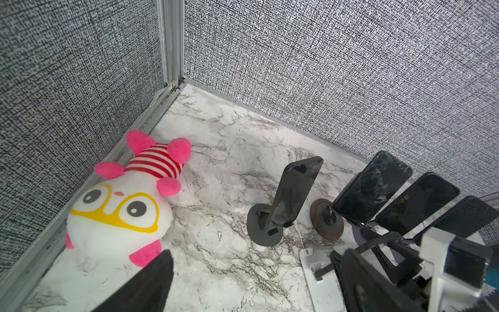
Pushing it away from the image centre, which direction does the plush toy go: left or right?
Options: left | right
left
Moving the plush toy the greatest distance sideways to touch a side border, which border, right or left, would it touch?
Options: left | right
right
